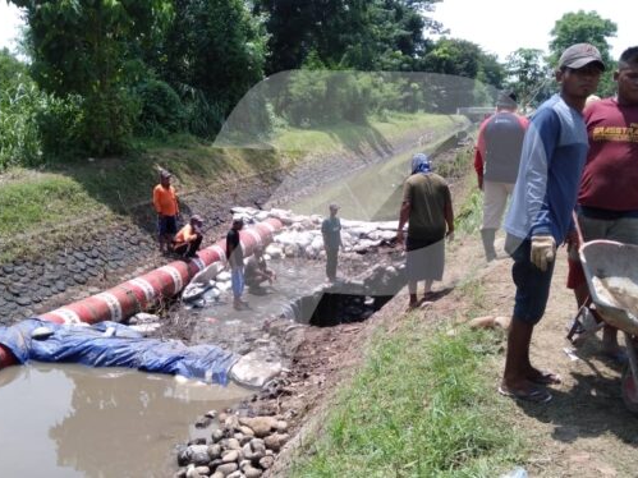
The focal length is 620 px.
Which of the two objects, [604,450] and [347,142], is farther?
[347,142]

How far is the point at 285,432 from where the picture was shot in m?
5.43

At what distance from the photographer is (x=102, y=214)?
1153cm

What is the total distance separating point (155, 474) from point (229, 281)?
15.6 ft

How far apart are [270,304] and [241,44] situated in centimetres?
1206

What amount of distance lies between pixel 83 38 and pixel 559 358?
37.4ft

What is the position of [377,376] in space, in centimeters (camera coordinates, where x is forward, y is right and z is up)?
(462, 44, -103)

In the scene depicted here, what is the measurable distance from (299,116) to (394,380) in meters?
9.62

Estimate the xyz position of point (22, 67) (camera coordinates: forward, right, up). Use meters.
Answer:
(14.84, -7.09, 4.11)

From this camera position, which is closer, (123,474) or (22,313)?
(123,474)

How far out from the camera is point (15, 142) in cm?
1260

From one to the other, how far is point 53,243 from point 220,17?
37.2 feet

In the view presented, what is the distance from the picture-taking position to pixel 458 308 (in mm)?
5654

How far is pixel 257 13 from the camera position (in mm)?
25359

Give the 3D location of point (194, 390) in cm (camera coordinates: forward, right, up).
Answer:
(690, -138, -169)

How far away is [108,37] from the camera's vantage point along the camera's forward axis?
41.5 ft

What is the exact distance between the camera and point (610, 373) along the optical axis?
3918 millimetres

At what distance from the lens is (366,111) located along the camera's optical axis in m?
14.9

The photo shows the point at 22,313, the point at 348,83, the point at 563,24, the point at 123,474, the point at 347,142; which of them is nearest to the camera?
the point at 123,474

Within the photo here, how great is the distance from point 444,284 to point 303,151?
10.2 metres

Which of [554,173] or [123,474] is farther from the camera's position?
[123,474]

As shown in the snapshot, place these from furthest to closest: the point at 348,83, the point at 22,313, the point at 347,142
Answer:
the point at 347,142 → the point at 348,83 → the point at 22,313

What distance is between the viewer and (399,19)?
1595 inches
